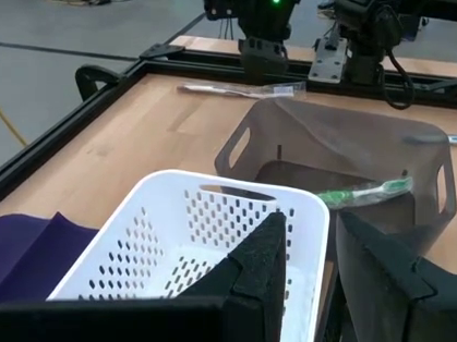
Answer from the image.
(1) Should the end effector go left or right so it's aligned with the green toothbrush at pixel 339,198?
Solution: right
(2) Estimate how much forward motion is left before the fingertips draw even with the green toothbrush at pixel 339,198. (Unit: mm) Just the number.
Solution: 230
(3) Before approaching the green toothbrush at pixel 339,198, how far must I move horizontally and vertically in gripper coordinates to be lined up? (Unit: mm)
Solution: 54 right / 103 down
